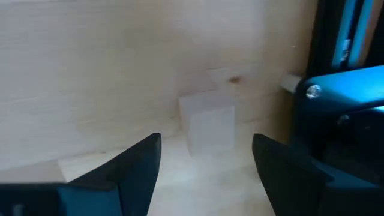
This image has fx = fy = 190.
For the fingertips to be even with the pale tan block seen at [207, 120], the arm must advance 0.014 m.
